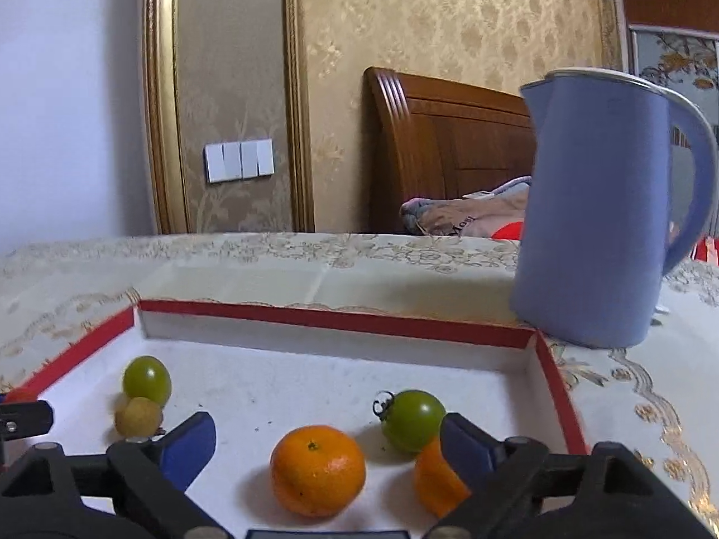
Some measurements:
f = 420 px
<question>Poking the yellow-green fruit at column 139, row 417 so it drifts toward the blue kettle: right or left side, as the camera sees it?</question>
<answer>left</answer>
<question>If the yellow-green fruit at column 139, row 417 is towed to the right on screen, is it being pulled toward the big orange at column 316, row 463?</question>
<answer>yes</answer>
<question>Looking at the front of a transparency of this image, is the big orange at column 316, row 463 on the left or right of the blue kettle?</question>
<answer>left</answer>
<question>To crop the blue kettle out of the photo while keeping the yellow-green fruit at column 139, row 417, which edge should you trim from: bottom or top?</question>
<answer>top</answer>
